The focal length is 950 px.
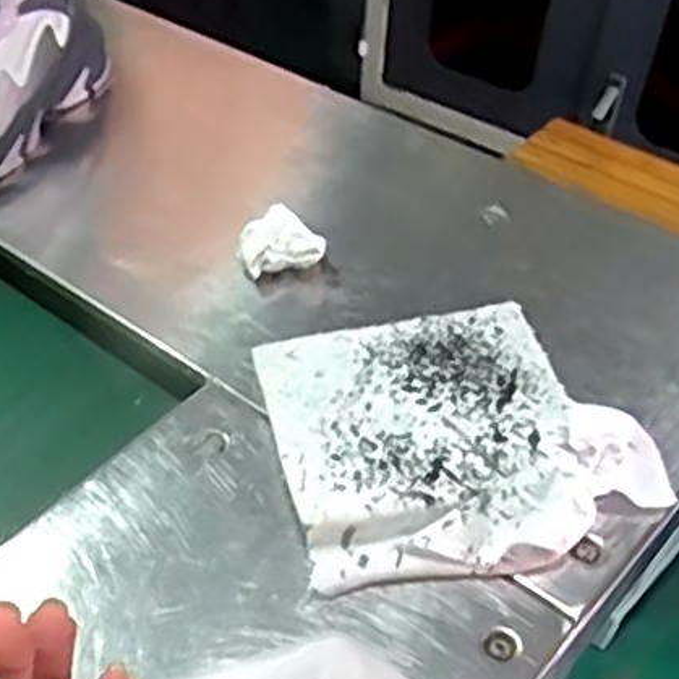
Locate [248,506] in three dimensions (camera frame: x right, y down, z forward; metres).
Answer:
(-0.046, 0.085, 0.479)

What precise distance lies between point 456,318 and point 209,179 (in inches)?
9.75

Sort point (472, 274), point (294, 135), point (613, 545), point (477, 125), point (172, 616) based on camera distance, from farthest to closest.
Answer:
point (477, 125)
point (294, 135)
point (472, 274)
point (613, 545)
point (172, 616)

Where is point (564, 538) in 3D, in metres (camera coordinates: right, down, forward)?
(0.105, 0.095, 0.463)

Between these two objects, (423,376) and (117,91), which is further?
(117,91)

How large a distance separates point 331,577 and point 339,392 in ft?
0.37

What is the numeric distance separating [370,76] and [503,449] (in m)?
1.67

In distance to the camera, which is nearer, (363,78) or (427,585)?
(427,585)

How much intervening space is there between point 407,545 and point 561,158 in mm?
868

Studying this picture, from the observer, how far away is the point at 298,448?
49.1 centimetres

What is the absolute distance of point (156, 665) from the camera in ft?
1.37

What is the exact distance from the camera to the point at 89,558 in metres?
0.45

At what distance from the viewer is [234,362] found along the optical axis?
0.56 m

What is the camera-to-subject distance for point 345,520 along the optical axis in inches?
17.91

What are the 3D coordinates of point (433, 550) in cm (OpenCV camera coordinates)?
(4.4, 10.1, 45.7)

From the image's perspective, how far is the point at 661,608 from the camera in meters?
1.41

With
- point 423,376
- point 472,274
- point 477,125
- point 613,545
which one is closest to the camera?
point 613,545

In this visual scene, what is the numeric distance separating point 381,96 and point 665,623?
119.3 centimetres

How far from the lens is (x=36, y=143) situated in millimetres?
724

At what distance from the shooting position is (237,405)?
53.2 cm

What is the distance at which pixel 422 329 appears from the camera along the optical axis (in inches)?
22.01

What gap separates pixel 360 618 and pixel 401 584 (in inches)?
1.06

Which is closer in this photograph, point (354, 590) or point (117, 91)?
point (354, 590)
